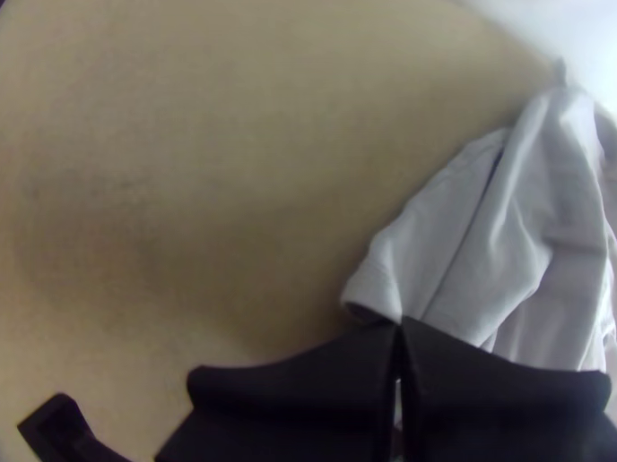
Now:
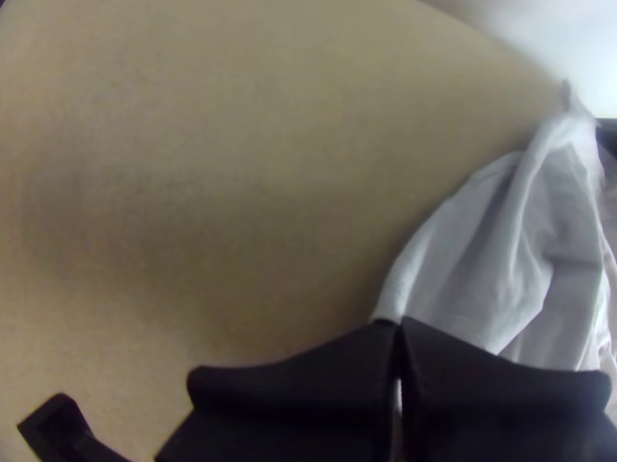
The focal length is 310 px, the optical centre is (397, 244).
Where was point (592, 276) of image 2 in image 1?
[596, 262]
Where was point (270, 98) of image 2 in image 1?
[241, 92]
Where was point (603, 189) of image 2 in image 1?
[604, 169]
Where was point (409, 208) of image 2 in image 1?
[390, 196]
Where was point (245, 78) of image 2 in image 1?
[215, 74]
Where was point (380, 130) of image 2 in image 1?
[358, 117]
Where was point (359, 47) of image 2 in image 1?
[334, 35]
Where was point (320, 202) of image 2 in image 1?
[295, 195]
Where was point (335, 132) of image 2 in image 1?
[310, 122]
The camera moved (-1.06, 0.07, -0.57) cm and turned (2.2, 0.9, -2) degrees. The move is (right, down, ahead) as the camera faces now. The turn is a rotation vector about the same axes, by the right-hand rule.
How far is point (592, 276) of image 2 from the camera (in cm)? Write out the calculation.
In image 1: (596, 262)
Lens distortion: too large to triangulate
Estimated depth ~ 19.5 cm
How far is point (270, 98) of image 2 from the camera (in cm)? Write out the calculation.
In image 1: (241, 92)
Lens distortion: too large to triangulate
Estimated depth ~ 11.3 cm
